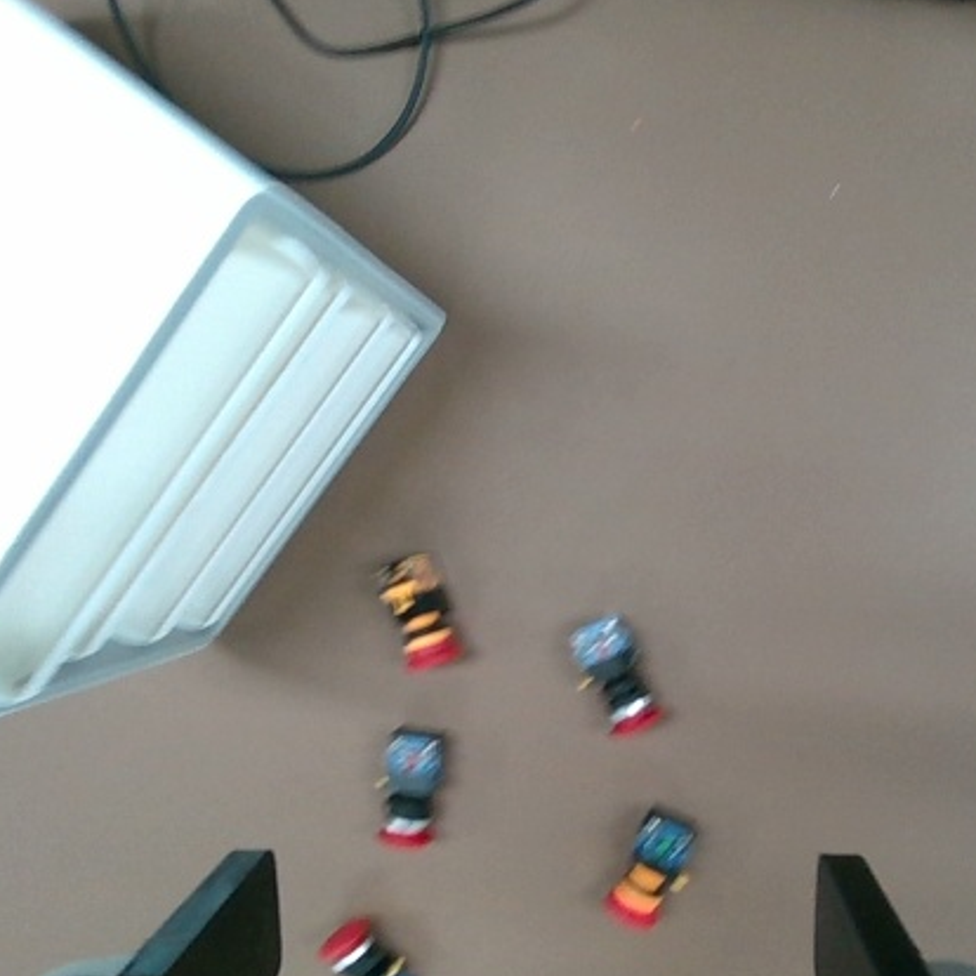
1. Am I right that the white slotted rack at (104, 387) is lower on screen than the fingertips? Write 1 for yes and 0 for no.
0
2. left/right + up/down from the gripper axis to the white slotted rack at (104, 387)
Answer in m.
left: 0.185, up: 0.113
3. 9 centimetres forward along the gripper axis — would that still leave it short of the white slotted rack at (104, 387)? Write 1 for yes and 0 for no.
1
